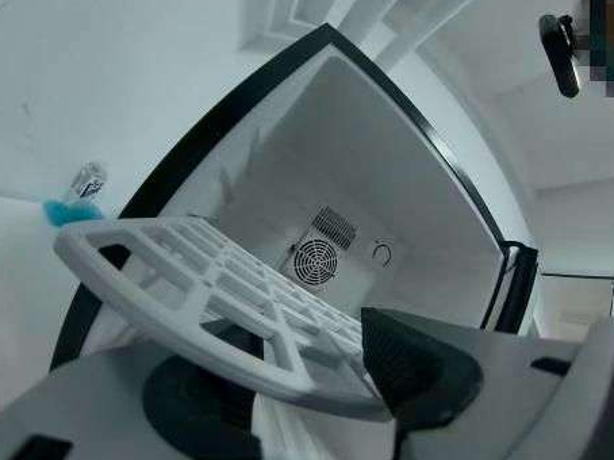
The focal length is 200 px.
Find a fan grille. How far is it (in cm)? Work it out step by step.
Location: (314, 263)
Edge pixels: (315, 240), (315, 284)
Span in the image = 284 - 240 = 44 px
Physical span ≈ 8.0 cm
Depth = focal length * physical span / span in the image = 200 * 8.0 / 44 = 36.4 cm
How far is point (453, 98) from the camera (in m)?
1.18
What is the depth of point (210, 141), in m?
0.12
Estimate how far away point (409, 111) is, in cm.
18.3
